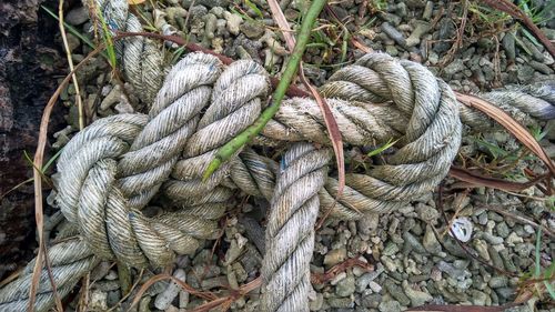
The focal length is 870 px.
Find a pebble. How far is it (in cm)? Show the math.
Pixel: (170, 291)
Edges: (159, 308), (183, 270)
Span in the image = √((183 − 159)² + (308 − 270)²) = 45 px
Real span ≈ 4.1 cm
Distance from the camera = focal length × real span ÷ span in the image = 870 × 4.1 ÷ 45 = 79.3 cm
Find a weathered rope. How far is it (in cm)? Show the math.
Pixel: (292, 230)
Edges: (279, 310), (305, 143)
Span in the image = √((305 − 279)² + (310 − 143)²) = 169 px
Real span ≈ 14.2 cm
Distance from the camera = focal length × real span ÷ span in the image = 870 × 14.2 ÷ 169 = 73.1 cm
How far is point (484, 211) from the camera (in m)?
0.853
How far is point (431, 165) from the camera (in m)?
0.754
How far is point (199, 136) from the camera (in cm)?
73.2
